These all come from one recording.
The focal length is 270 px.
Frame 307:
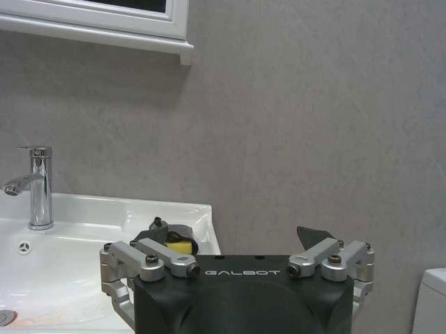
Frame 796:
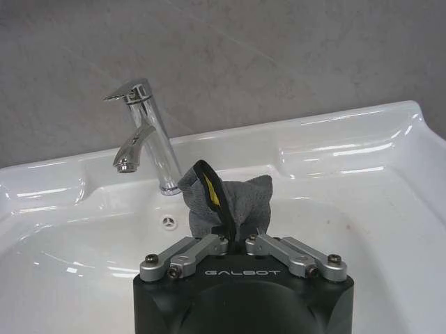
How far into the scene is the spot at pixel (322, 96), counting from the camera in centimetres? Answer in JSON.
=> {"result_cm": 44.7}
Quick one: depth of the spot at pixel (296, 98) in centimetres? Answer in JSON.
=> {"result_cm": 45.3}
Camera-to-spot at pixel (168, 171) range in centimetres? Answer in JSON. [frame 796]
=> {"result_cm": 45.6}
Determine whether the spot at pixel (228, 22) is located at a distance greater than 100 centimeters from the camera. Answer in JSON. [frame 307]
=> {"result": false}
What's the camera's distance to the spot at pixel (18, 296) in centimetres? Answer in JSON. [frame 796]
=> {"result_cm": 41.0}
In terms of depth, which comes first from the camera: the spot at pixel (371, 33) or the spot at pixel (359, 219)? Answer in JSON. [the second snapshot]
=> {"result": "spot at pixel (359, 219)"}
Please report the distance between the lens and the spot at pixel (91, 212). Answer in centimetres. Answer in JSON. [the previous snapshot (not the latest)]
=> {"result_cm": 68.8}
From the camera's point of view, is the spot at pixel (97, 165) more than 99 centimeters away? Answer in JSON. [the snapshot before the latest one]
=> {"result": false}
